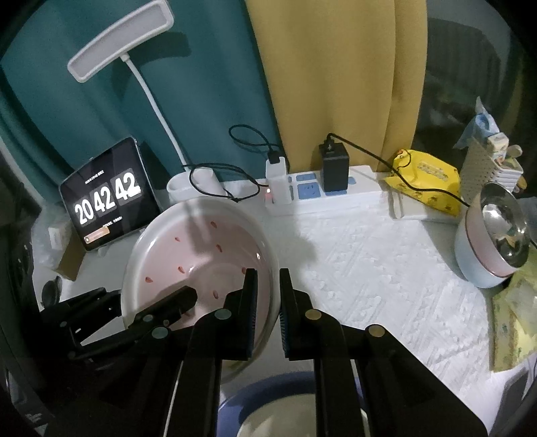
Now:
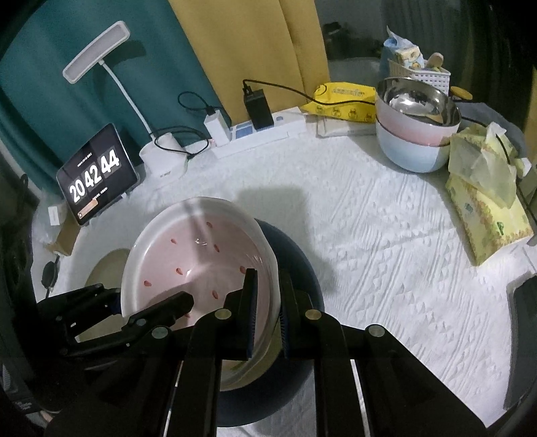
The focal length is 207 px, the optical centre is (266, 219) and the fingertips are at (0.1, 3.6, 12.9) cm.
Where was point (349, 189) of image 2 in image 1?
[420, 298]
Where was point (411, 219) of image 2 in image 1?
[462, 332]
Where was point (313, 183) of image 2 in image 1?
[388, 285]
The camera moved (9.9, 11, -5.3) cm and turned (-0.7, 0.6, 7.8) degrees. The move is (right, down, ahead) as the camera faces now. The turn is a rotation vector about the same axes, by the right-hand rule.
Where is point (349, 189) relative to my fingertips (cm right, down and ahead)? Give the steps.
Match in image 1: (420, 298)
Lens distortion: too large to triangulate
Depth ≈ 25.4 cm
Right of the camera ≈ 11.0 cm
Down from the camera ≈ -3.9 cm
From the fingertips = (right, down, depth) - fingertips = (11.0, -3.9, 25.4) - (0.1, 3.6, 12.9) = (10.9, -7.5, 12.5) cm
Between the fingers? no
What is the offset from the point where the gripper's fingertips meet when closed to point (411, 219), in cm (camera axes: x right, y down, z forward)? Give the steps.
Match in image 1: (462, 332)
Lens distortion: too large to triangulate
Depth ≈ 20.0 cm
Right of the camera ≈ 17.1 cm
Down from the camera ≈ 0.0 cm
From the fingertips = (right, down, depth) - fingertips = (17.1, 0.0, 20.0) - (0.1, 3.6, 12.9) = (17.0, -3.6, 7.1) cm
Between the fingers? no
